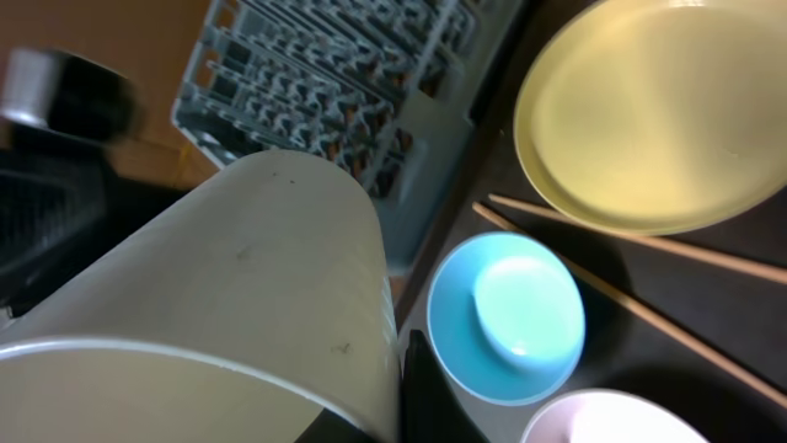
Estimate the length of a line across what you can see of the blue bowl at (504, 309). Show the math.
True size ≈ 12.1 cm
Opposite edges: (506, 233), (506, 405)
Apparent size = 405 - 233 = 172 px
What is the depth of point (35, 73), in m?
0.196
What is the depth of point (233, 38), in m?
0.636
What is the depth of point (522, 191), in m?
0.339
